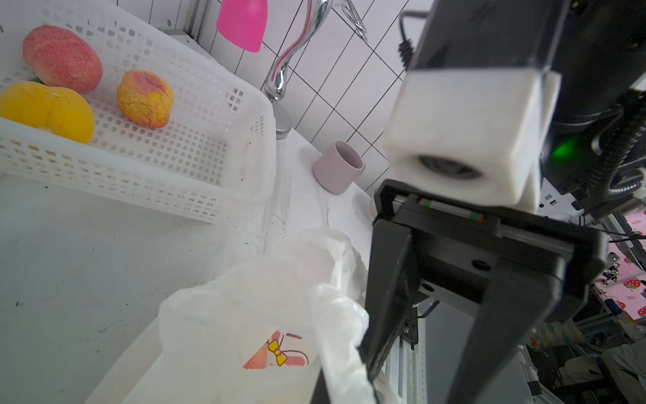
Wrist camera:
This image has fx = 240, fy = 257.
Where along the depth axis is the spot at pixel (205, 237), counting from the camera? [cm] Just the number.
34.9
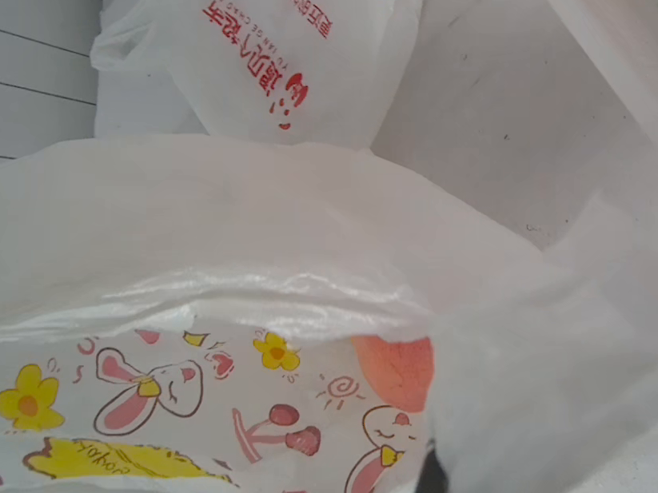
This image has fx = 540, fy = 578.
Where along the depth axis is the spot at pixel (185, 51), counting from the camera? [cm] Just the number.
59.2
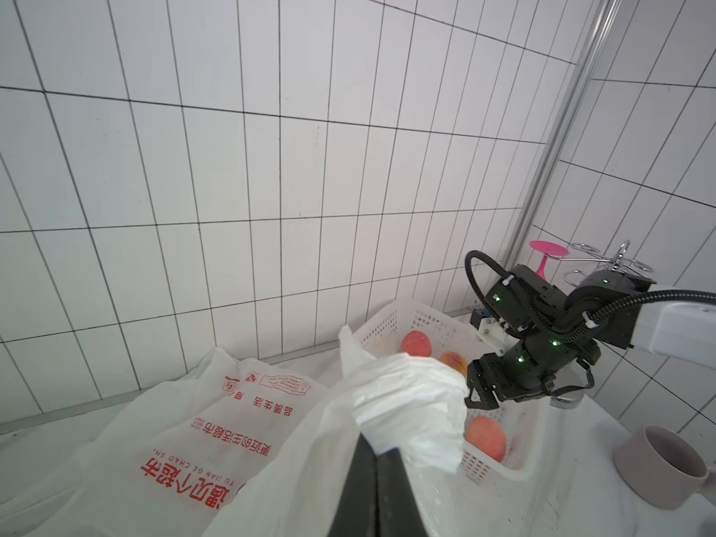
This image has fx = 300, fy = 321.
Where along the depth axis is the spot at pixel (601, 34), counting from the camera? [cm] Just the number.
62.8
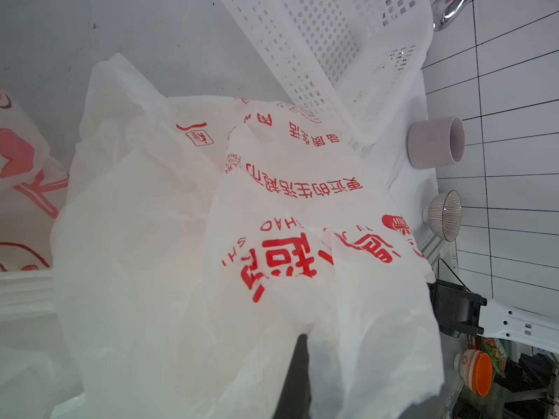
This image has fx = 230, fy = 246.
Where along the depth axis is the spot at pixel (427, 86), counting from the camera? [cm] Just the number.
56.6
